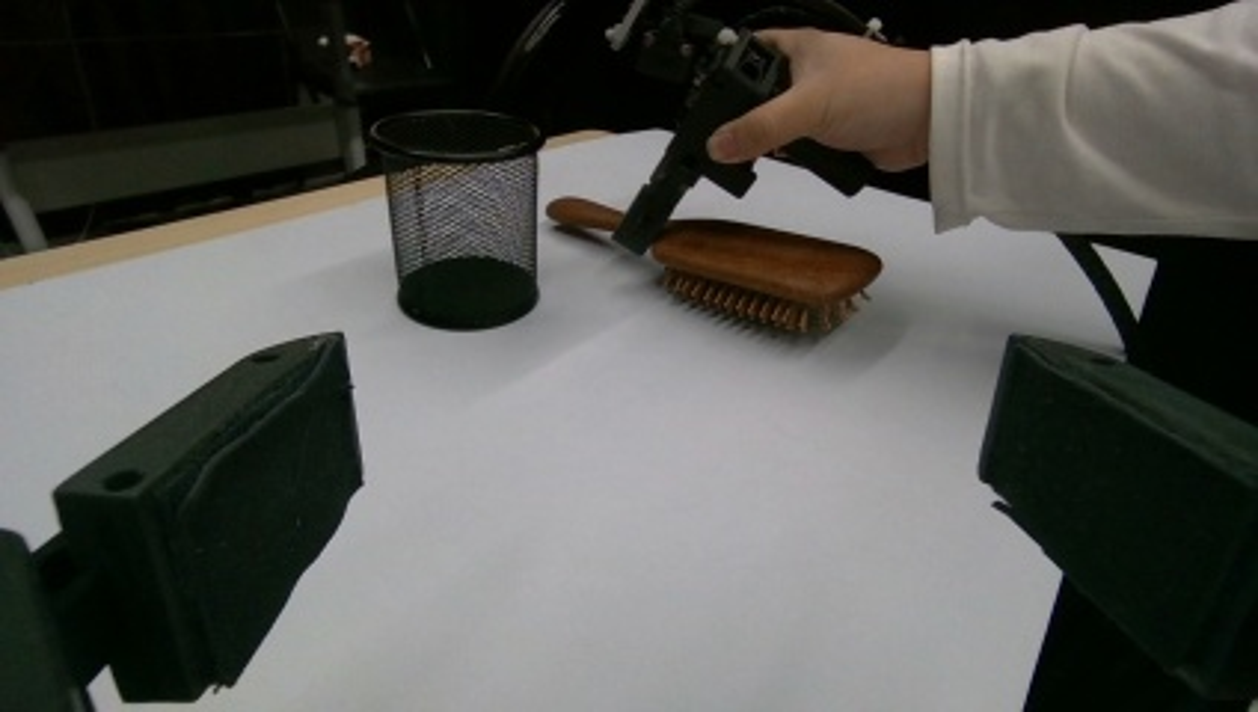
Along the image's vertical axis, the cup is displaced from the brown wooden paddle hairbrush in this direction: up.
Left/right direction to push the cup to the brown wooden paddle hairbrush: right.
